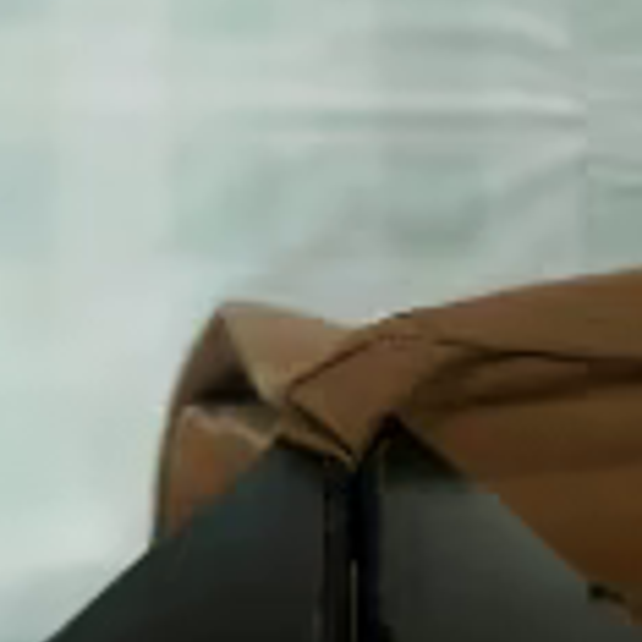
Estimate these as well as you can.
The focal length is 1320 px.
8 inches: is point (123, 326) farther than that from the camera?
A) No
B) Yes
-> B
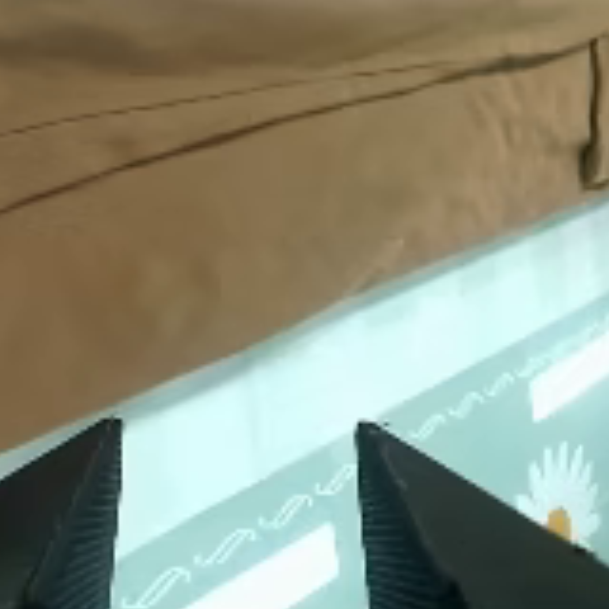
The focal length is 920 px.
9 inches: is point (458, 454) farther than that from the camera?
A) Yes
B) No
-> A
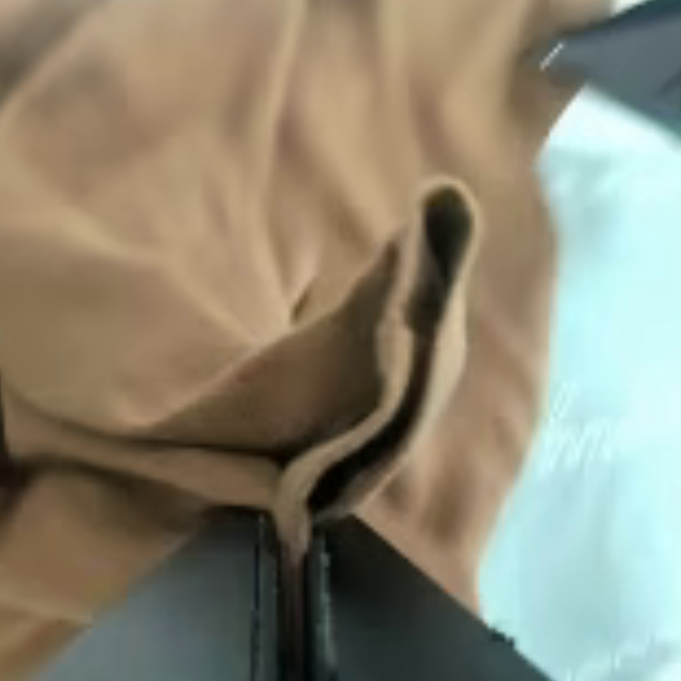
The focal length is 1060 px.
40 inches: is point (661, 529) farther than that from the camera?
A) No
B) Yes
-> A
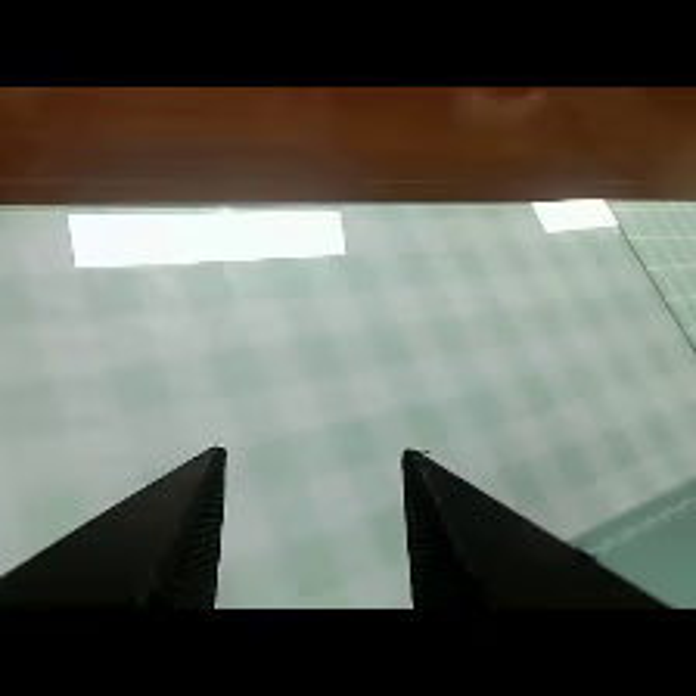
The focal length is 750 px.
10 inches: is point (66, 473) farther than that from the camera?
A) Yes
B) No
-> A
